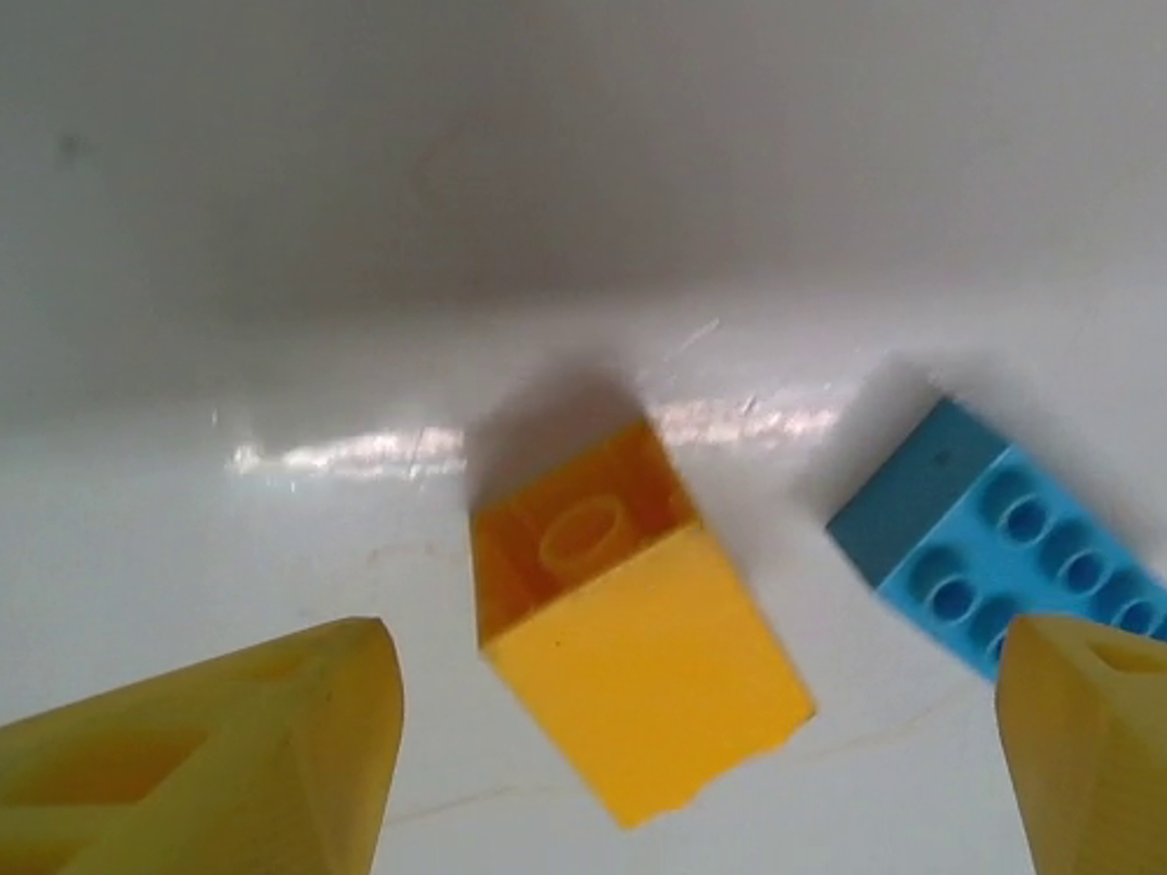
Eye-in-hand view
(1) Moving leftward in the image from the small blue brick at [958, 533], is the gripper heading away from or toward the yellow lego at [622, 626]?
Solution: Toward
(2) If some code reports x(the small blue brick at [958, 533]) < x(the yellow lego at [622, 626]) for this photo, which way across the image, left or right, does its x-axis run?
Solution: Left
